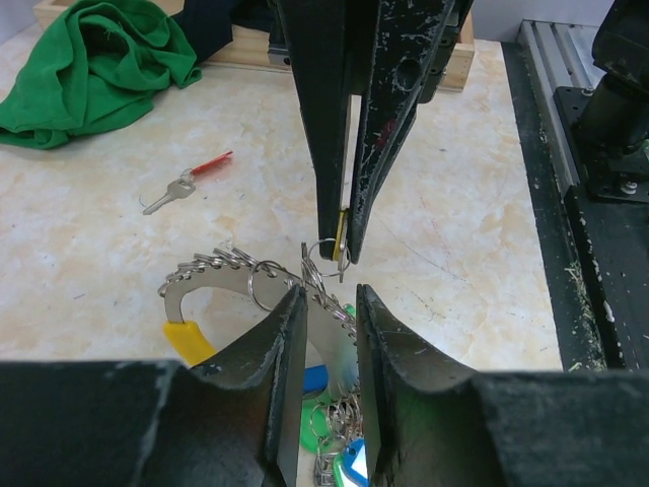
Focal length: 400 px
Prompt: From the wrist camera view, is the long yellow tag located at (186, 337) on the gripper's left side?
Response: Yes

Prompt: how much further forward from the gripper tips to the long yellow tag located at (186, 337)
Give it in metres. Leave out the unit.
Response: 0.011

